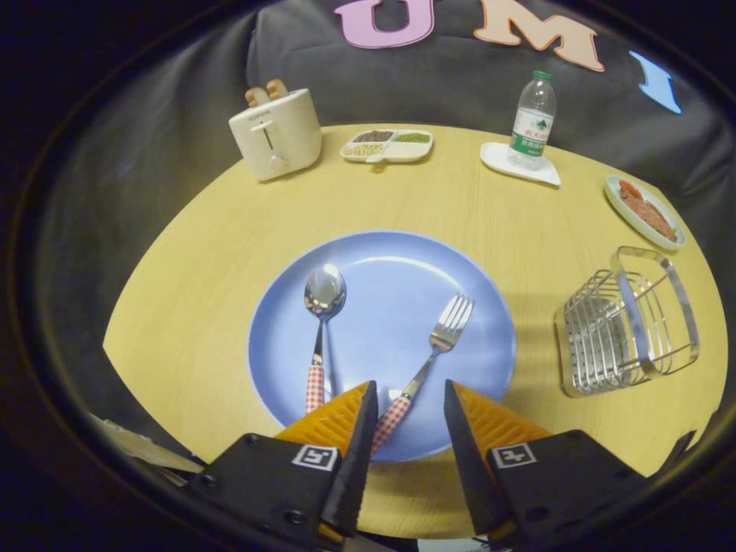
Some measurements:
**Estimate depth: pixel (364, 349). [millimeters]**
194 millimeters.

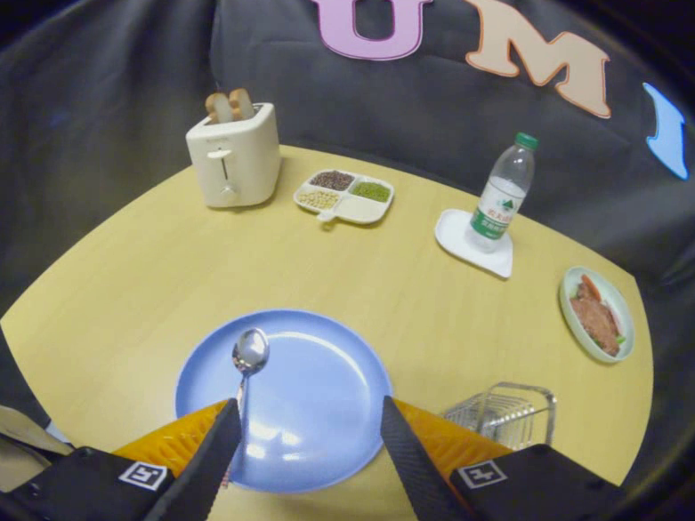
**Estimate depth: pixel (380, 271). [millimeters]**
393 millimeters.

